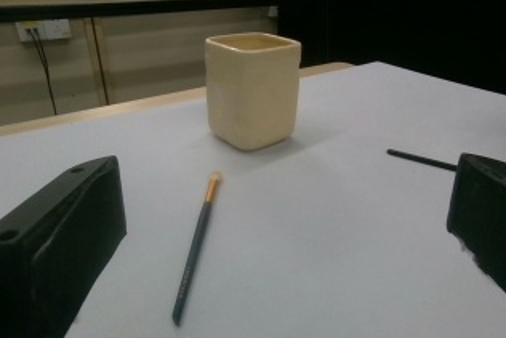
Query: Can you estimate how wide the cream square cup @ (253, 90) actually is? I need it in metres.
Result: The cream square cup @ (253, 90): about 0.098 m.
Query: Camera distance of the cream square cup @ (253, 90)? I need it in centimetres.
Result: It's roughly 33.6 cm from the lens.
